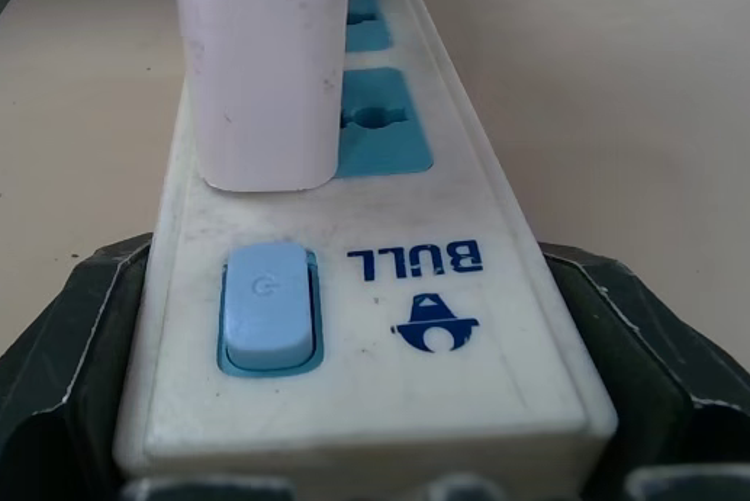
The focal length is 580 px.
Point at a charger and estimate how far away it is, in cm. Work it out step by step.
Pixel: (253, 23)
Edge pixels: (180, 21), (345, 21)
Apparent size = 345 - 180 = 165 px
True size ≈ 2.3 cm
Distance from the camera = focal length · true size / apparent size = 580 · 2.3 / 165 = 8.1 cm
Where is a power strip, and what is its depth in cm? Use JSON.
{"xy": [444, 328], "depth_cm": 7.1}
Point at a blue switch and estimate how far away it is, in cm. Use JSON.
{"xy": [267, 304], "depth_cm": 7.3}
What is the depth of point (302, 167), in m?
0.089
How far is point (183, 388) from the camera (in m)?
0.068
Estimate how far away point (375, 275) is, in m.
0.079
